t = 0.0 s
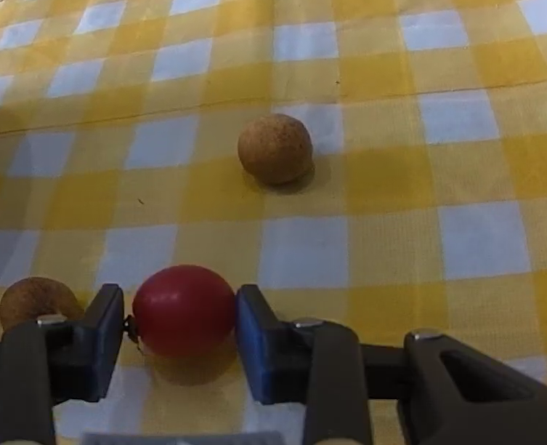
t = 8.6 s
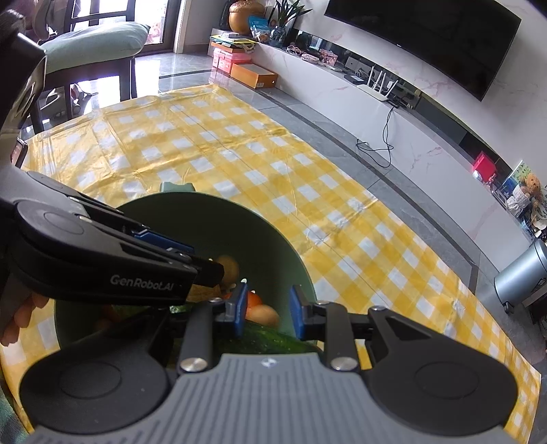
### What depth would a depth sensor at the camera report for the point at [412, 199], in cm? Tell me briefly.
That's 128.8 cm.

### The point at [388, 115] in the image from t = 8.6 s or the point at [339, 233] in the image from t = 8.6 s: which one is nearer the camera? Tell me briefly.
Looks like the point at [339, 233] in the image from t = 8.6 s.

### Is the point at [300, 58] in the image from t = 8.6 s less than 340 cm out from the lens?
yes

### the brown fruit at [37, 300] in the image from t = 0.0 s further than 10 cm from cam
yes

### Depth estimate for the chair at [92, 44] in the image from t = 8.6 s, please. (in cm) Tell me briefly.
I'd estimate 47.9 cm.

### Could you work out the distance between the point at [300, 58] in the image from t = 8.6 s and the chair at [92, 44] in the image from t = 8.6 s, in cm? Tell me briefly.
Roughly 145.1 cm in a straight line.

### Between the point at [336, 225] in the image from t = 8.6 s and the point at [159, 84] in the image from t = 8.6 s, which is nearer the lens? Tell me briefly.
The point at [336, 225] in the image from t = 8.6 s, I think.

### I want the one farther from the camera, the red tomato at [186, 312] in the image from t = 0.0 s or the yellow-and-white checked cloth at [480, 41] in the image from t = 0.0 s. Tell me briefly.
The yellow-and-white checked cloth is more distant.

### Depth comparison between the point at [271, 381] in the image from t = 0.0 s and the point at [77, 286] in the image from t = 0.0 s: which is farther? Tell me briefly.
The point at [77, 286] in the image from t = 0.0 s is the more distant one.

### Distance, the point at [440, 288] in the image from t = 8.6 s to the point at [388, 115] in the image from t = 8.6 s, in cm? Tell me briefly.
My estimate is 133.3 cm.

